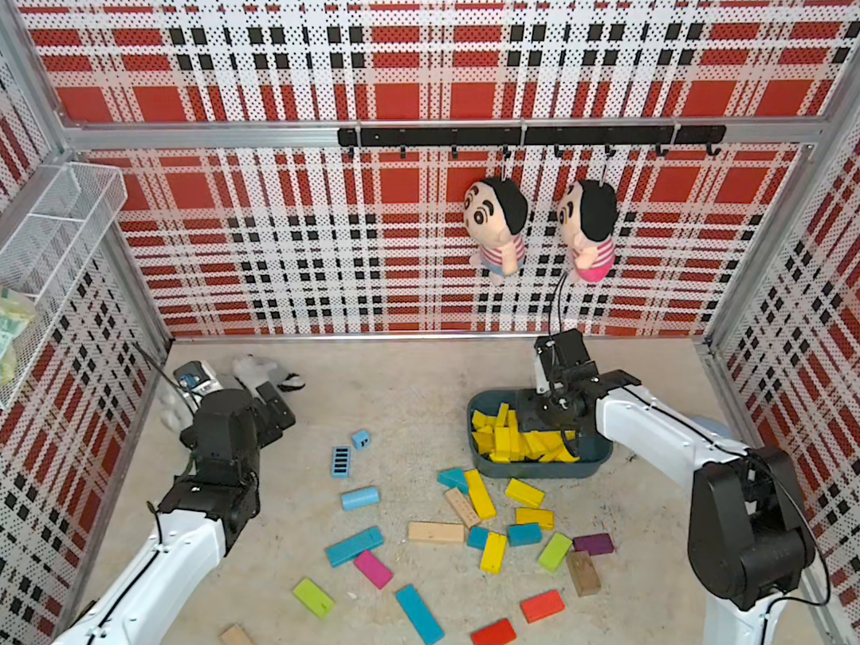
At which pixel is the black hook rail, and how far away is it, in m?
(349, 139), 0.897 m
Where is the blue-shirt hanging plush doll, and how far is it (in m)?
(495, 210), 0.924 m
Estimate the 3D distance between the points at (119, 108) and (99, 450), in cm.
57.1
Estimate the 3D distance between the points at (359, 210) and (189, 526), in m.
0.680
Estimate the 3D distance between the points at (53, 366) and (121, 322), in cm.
23.0
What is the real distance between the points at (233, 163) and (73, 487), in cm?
59.9
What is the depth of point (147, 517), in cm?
98.8
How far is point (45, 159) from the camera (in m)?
0.900
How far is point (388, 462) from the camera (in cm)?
104.8
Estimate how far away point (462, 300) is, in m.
1.235
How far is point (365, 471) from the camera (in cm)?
103.1
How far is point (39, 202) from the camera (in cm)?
82.3
